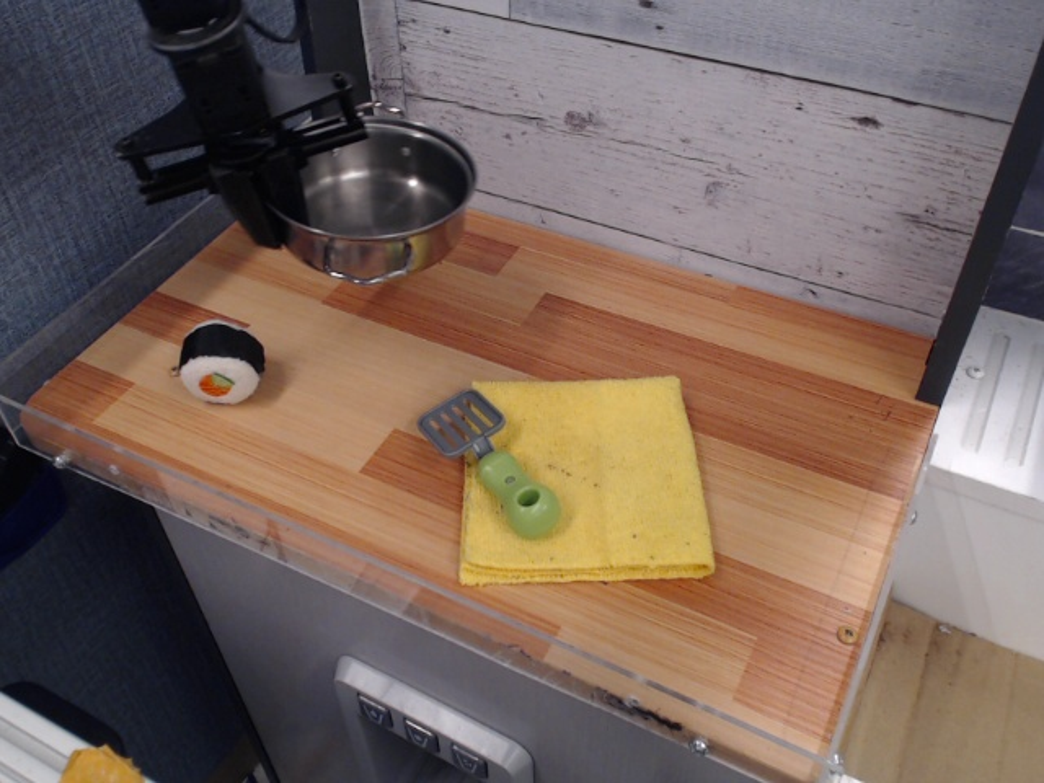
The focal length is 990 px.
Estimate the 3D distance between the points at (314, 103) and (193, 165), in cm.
6.1
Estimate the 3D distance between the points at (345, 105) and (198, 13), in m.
0.075
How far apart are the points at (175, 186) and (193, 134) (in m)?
0.028
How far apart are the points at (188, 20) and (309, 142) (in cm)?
7.5
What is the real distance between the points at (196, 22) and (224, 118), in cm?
4.2
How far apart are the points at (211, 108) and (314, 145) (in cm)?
4.9
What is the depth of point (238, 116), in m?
0.408
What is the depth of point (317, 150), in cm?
43.8
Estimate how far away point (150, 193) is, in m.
0.429
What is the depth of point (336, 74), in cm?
42.6
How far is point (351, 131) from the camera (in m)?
0.437
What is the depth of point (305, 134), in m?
0.433
